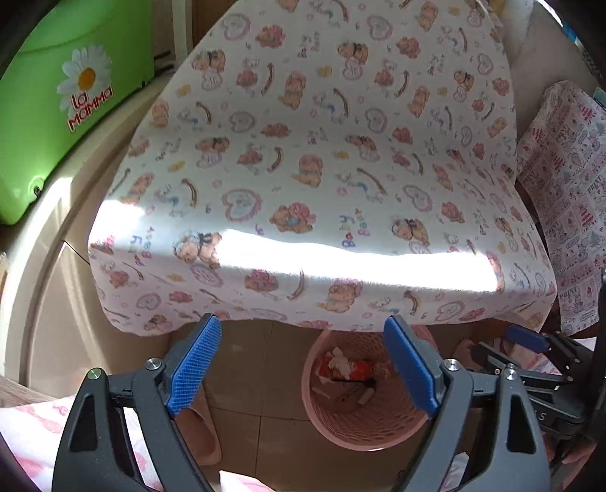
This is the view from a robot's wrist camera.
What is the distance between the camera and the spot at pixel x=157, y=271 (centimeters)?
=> around 16.1 cm
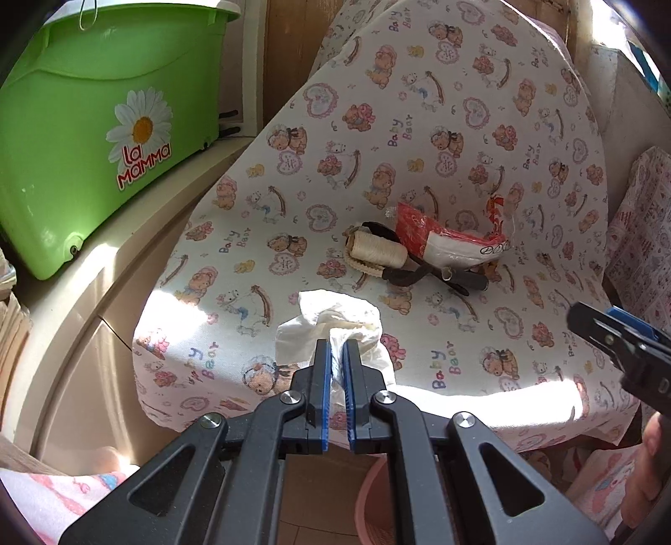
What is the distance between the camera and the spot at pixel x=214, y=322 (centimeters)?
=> around 17.3 cm
